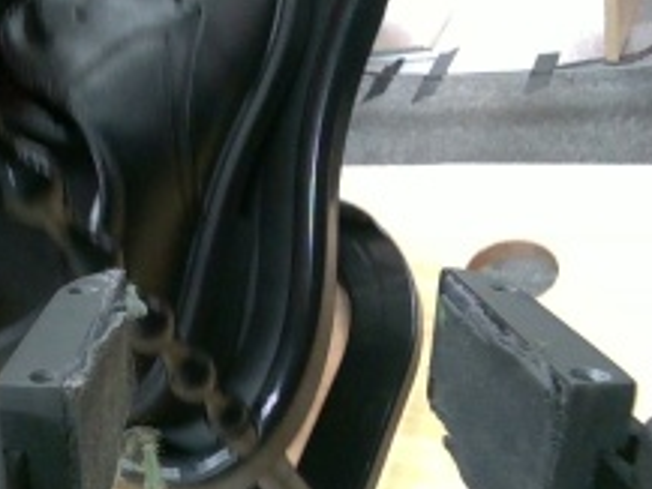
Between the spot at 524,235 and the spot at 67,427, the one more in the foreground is the spot at 67,427.
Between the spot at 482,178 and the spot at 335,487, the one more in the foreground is the spot at 335,487.
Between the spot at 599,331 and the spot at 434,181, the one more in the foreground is the spot at 599,331.
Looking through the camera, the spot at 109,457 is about 0.080 meters away.
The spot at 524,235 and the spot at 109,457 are 0.353 meters apart.
